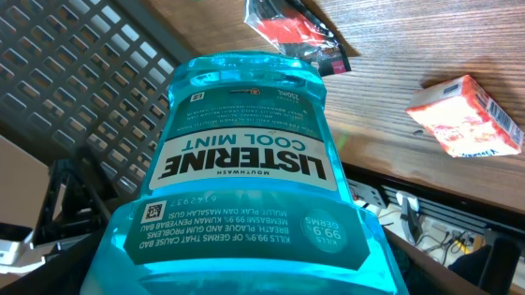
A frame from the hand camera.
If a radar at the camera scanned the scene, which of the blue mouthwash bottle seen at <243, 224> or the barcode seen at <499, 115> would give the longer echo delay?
The barcode
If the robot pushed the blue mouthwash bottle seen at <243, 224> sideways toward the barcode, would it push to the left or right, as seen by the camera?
Right
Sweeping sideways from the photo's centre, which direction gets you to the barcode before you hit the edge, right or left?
Right
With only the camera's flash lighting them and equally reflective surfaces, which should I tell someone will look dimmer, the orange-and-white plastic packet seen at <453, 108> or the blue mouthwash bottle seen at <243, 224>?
The orange-and-white plastic packet
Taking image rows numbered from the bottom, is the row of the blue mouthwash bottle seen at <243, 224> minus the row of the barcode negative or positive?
Negative
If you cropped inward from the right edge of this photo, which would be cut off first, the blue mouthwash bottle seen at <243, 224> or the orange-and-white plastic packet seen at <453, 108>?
The orange-and-white plastic packet
